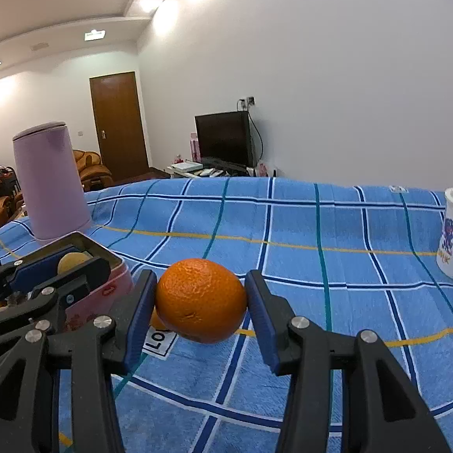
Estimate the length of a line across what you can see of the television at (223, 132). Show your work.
Actual size ≈ 43.4 cm
Opposite edges: (221, 112), (227, 162)
Apparent size = √((227 − 221)² + (162 − 112)²) = 50 px
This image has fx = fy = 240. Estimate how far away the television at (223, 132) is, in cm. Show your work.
Distance = focal length × actual size / apparent size = 240 × 43.4 / 50 = 208.3 cm
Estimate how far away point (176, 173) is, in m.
2.44
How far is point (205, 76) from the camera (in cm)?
215.2
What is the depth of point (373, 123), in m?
0.94
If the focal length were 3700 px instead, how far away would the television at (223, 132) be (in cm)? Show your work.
Distance = focal length × actual size / apparent size = 3700 × 43.4 / 50 = 3211.6 cm
